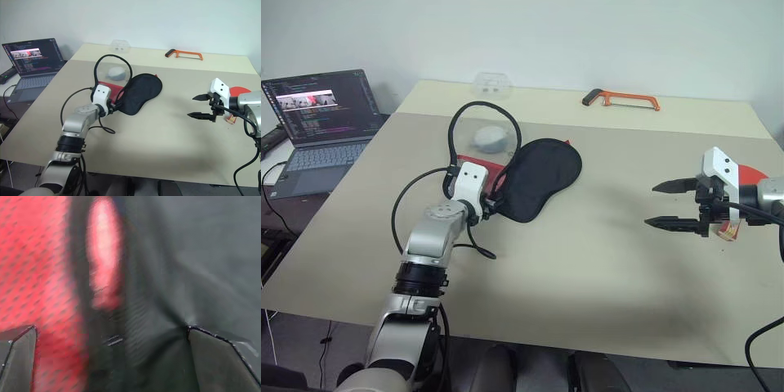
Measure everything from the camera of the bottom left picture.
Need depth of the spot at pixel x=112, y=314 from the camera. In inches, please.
I'd estimate 4.2 inches.

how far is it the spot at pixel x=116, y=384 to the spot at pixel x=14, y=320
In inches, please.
That's roughly 1.6 inches.

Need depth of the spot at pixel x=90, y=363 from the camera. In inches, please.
The spot at pixel x=90, y=363 sits about 3.9 inches away.

